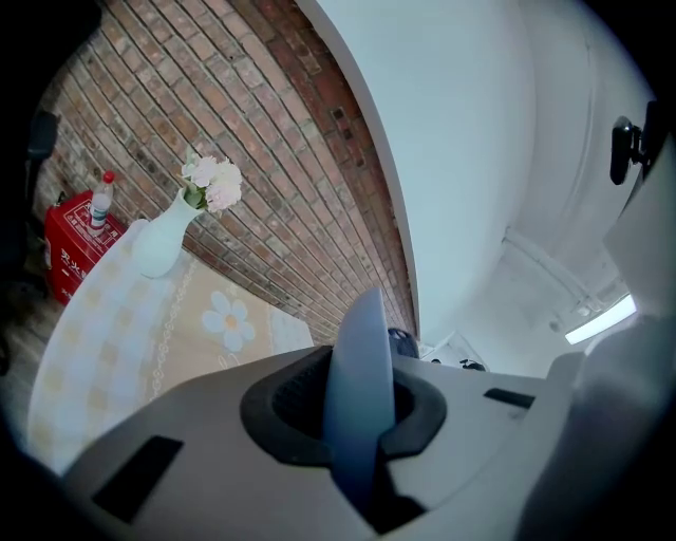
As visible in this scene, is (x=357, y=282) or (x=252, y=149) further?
(x=357, y=282)

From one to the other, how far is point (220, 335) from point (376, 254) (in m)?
0.86

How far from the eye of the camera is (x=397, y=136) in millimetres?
427

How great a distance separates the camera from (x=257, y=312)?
0.56 m

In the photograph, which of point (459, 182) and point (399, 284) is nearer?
point (459, 182)

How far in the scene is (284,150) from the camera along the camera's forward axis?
0.45m

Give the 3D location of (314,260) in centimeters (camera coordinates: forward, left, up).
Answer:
(81.2, 12.6, 5.4)

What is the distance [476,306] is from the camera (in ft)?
8.22

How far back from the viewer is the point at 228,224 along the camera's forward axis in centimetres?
53.5

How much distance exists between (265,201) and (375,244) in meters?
0.62

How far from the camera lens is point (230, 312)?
439mm

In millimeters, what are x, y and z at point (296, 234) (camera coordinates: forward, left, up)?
(678, 186, 162)

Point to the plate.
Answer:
(358, 403)

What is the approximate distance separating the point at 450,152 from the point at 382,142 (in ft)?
1.13

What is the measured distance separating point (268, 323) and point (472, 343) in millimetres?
4732

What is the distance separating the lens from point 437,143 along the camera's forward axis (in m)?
0.47

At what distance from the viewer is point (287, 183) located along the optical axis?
1.744ft

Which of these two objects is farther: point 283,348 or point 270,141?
point 283,348
